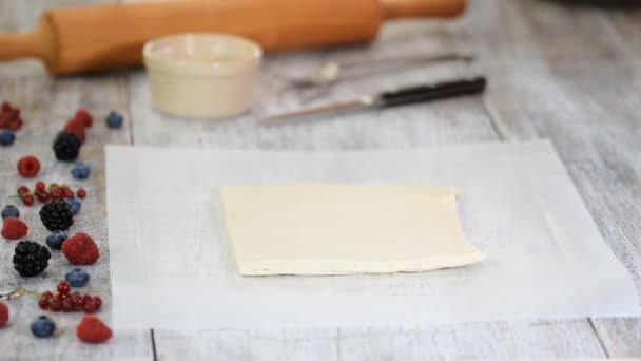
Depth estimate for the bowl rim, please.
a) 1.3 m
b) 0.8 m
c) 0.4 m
a
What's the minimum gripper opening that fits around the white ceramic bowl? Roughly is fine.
0.1 m
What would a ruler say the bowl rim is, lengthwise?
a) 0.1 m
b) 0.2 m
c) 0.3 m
a
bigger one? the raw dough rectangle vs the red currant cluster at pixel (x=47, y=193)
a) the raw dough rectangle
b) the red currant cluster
a
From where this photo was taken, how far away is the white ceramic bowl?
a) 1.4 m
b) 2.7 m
a
